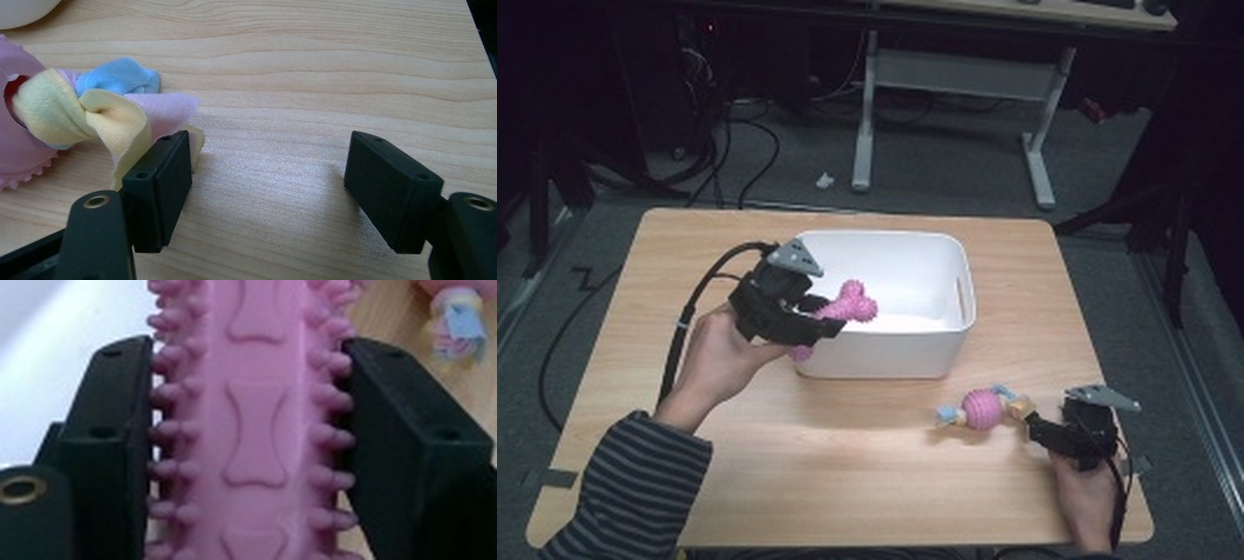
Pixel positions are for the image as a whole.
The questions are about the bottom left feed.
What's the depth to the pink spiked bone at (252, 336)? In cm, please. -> 8.7
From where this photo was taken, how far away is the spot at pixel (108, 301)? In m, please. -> 0.329
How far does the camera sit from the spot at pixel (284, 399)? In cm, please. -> 8.6
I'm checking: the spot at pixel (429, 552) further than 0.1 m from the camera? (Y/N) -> N
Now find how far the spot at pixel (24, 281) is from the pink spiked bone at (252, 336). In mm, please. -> 275
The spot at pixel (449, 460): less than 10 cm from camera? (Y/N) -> Y
